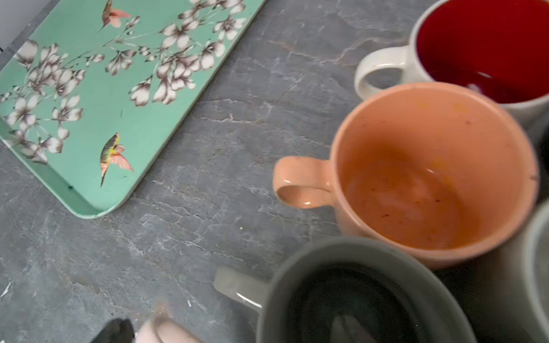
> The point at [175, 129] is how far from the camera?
I'd estimate 31.1 cm.
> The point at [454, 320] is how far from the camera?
I'd estimate 12.8 cm.
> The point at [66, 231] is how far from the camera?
I'd estimate 29.9 cm.
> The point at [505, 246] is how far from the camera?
I'd estimate 16.1 cm.
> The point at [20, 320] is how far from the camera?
I'd estimate 27.5 cm.
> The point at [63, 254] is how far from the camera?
I'd estimate 29.1 cm.
